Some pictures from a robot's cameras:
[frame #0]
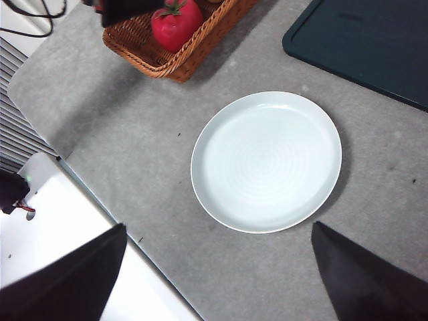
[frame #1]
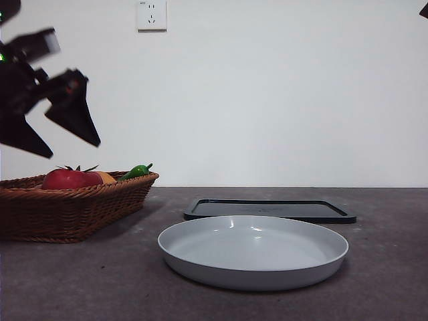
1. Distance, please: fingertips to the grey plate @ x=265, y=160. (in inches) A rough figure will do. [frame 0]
about 10 inches
